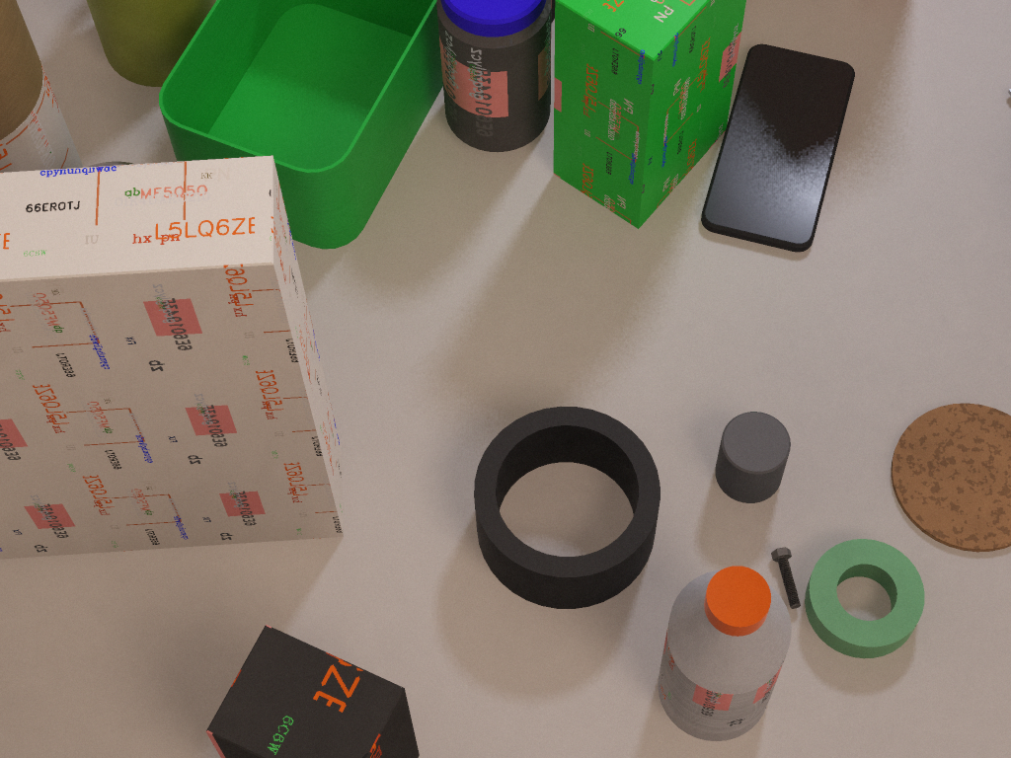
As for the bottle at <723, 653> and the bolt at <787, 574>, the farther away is the bolt.
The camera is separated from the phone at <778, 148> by 111 centimetres.
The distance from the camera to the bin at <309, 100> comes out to 114 centimetres.
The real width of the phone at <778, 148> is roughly 7 centimetres.
